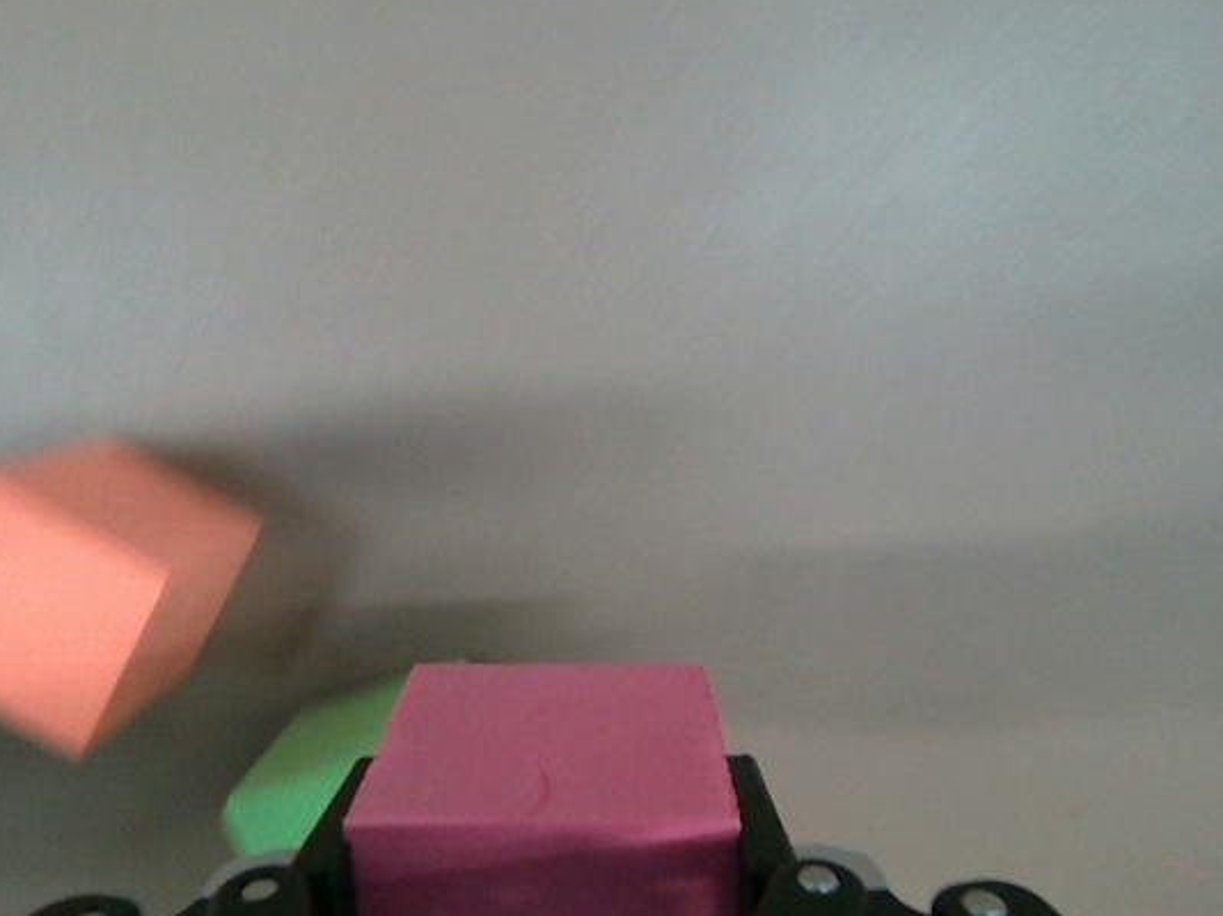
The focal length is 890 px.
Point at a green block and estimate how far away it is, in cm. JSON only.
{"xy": [278, 802], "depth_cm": 24.7}
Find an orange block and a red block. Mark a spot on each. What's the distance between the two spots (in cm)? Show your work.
Orange block: at (85, 566), depth ~ 23.4 cm
Red block: at (543, 825), depth ~ 13.2 cm
Gap across the image ~ 13.3 cm
Depth gap = 23.4 - 13.2 = 10.2 cm
Distance = sqrt(gap across the image**2 + depth gap**2) = sqrt(13.3**2 + 10.2**2) = 16.8 cm
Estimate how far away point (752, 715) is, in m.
0.303
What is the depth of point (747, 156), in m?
0.271
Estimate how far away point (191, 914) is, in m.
0.115
